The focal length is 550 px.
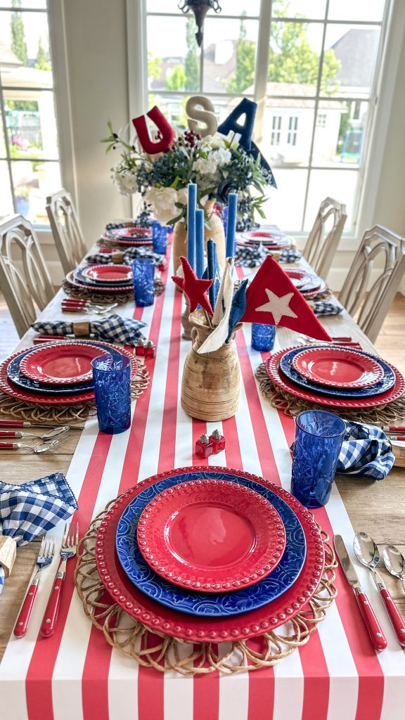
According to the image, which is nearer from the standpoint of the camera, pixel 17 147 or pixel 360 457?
pixel 360 457

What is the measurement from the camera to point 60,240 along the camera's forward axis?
7.78ft

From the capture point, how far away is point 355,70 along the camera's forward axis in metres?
3.62

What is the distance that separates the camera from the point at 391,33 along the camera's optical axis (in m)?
3.45

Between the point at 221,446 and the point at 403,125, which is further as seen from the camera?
the point at 403,125

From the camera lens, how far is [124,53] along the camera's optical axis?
3412 millimetres

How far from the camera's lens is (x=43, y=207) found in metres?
3.97

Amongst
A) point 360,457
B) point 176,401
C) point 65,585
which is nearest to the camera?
point 65,585

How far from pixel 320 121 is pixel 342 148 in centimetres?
24

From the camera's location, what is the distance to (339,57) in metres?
3.57

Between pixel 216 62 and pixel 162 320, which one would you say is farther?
pixel 216 62

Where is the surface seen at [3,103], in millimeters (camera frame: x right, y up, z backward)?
(-1310, 1689, -3617)

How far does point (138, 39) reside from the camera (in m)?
3.39

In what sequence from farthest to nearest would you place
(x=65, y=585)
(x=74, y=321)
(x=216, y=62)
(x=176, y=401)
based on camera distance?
(x=216, y=62)
(x=74, y=321)
(x=176, y=401)
(x=65, y=585)

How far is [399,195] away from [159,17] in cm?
198

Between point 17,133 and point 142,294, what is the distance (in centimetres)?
263

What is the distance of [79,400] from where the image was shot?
3.63 ft

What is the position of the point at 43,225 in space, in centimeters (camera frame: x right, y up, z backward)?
(-115, 97, -398)

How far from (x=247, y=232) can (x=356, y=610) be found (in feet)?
6.97

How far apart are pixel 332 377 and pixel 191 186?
53cm

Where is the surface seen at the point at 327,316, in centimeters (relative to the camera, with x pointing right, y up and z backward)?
(37, 13, -165)

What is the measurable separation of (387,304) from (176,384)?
84 centimetres

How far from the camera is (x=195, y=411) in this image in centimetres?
110
